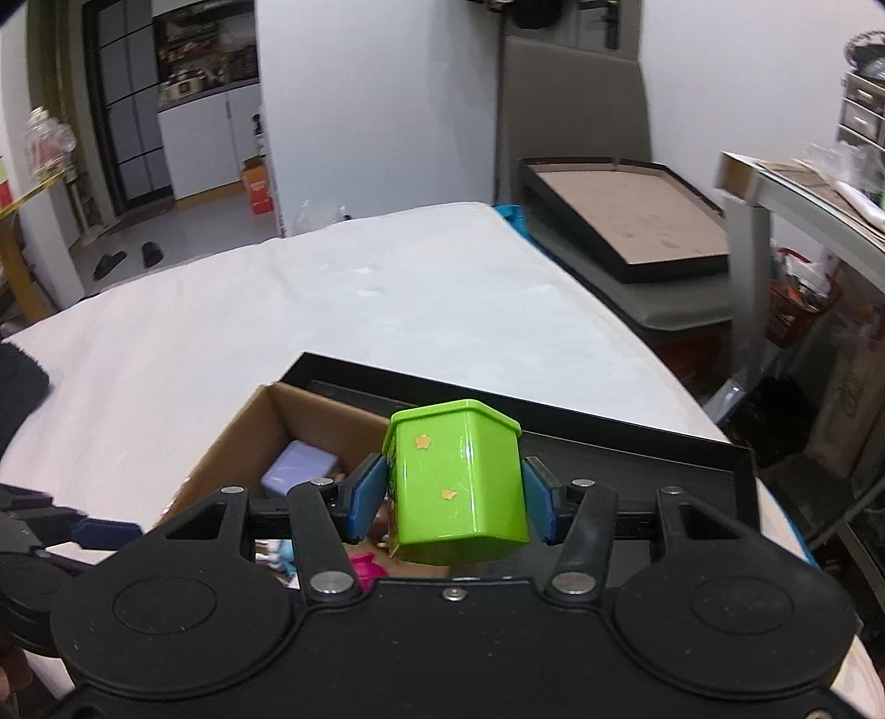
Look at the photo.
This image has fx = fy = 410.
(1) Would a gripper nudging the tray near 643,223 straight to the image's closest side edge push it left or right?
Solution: right
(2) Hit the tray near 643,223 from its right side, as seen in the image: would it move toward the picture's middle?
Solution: yes
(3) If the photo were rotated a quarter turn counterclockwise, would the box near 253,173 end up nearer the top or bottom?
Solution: bottom
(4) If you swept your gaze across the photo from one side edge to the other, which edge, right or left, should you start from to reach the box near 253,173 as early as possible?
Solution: left
